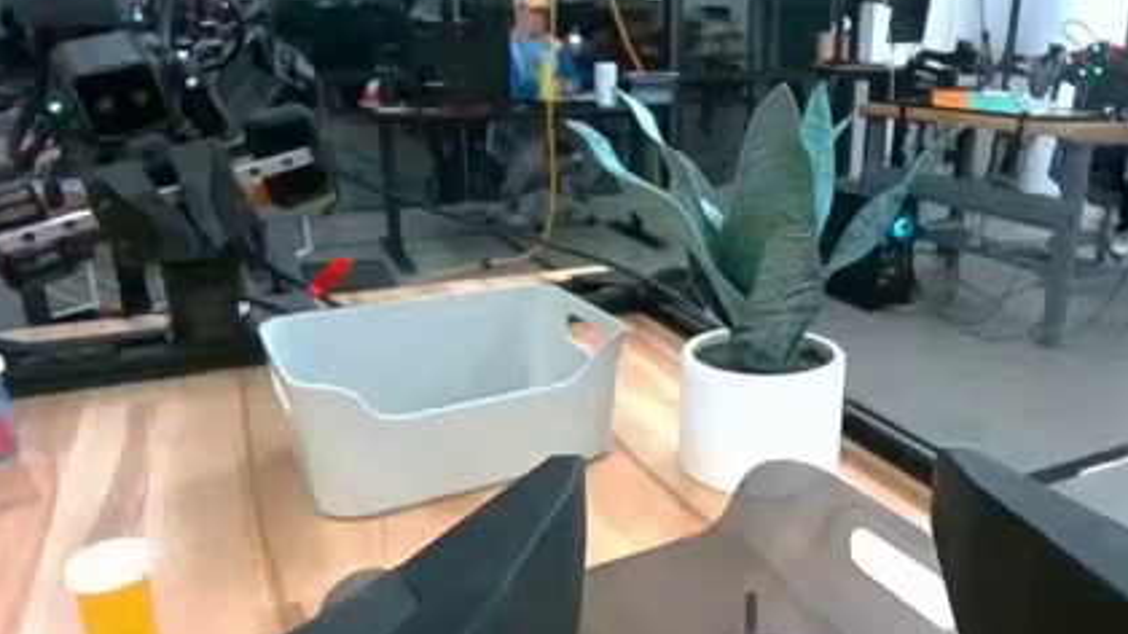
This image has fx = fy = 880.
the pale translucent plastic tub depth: 606 mm
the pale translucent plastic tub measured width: 180 mm
